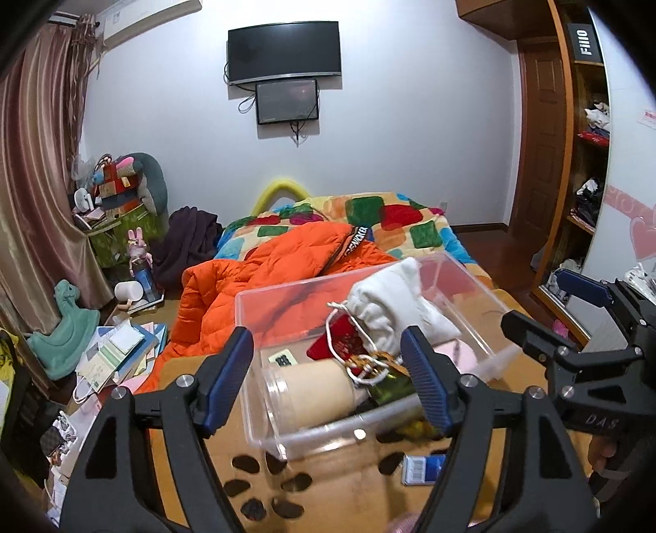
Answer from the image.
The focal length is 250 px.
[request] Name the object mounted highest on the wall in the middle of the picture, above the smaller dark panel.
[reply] a flat-screen TV
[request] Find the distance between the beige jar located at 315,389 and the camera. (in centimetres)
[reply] Measured from the camera, the beige jar located at 315,389 is 17.2cm away.
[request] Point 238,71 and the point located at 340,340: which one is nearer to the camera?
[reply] The nearer to the camera, of point 238,71 and the point located at 340,340, is the point located at 340,340.
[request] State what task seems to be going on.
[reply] sorting items in a clear plastic bin
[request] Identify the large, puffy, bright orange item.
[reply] a padded jacket
